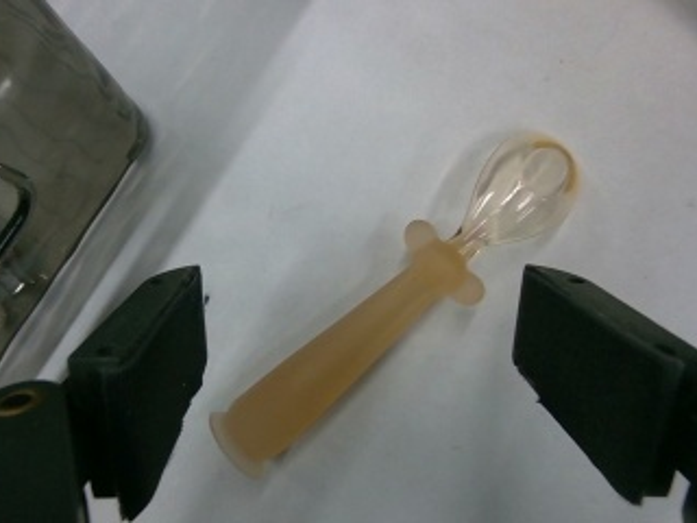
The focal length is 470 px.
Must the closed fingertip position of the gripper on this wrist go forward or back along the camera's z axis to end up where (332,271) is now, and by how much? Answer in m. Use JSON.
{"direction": "forward", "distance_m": 0.026}

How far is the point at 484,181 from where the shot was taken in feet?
0.473

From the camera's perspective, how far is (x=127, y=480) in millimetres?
68

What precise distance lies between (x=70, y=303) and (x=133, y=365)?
8.7 centimetres

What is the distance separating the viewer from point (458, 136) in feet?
0.478

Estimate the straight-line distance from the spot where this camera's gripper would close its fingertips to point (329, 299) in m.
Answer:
0.027

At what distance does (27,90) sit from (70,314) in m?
0.071

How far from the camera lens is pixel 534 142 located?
0.146m

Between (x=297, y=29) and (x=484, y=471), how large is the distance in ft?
0.472

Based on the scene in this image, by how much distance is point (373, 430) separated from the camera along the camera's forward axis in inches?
5.32

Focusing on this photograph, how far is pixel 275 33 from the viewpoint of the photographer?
0.148 m

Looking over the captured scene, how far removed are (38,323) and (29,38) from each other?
86mm

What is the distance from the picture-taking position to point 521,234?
0.467 feet

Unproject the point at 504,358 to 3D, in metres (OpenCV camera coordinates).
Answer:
(0.045, 0.028, 0.139)

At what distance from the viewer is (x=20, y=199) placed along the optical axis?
0.105 m

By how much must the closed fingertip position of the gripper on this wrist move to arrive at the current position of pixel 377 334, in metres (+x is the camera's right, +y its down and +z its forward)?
(0.004, 0.012, 0.014)

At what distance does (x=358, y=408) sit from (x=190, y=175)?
0.085 m

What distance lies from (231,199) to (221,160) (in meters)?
0.013

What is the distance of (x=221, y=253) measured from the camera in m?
0.139

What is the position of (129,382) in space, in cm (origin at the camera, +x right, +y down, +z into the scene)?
(-3.1, 1.7, 6.5)

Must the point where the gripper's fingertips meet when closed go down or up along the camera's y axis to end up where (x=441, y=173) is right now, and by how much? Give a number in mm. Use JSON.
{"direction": "up", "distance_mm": 34}

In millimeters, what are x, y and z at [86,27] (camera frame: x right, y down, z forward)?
(-84, -75, 146)
